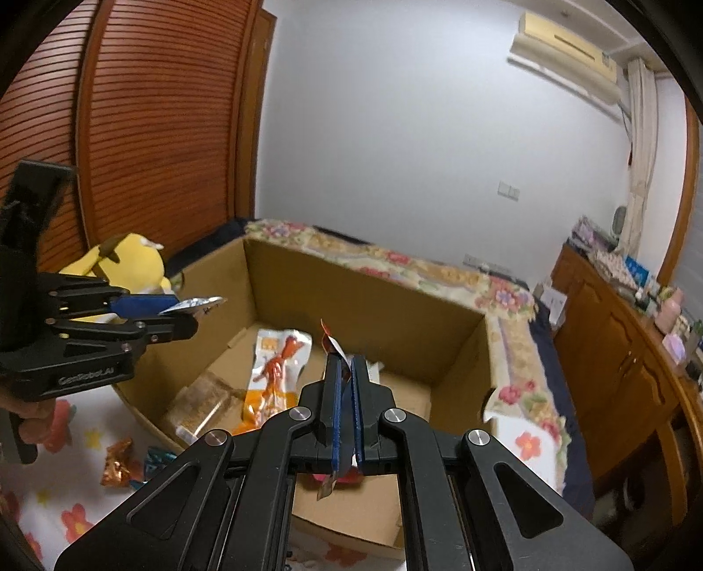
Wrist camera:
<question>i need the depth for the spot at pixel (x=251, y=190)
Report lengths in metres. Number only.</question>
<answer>2.021</answer>
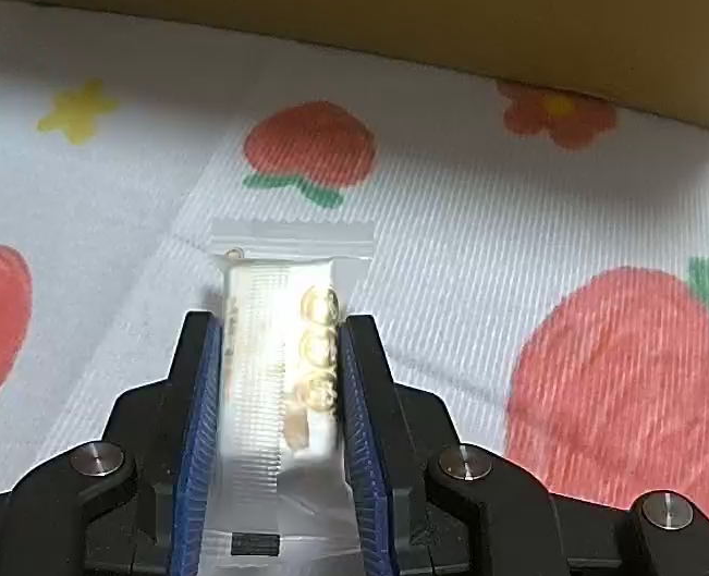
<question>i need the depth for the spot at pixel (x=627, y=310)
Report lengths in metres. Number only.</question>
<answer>0.142</answer>
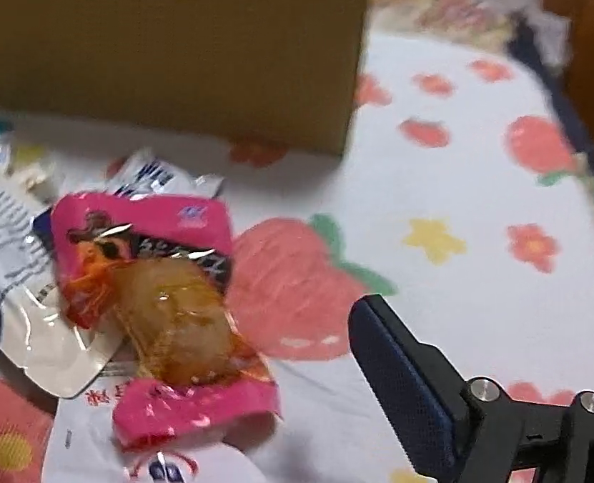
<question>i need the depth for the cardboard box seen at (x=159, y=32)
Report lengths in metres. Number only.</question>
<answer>0.202</answer>
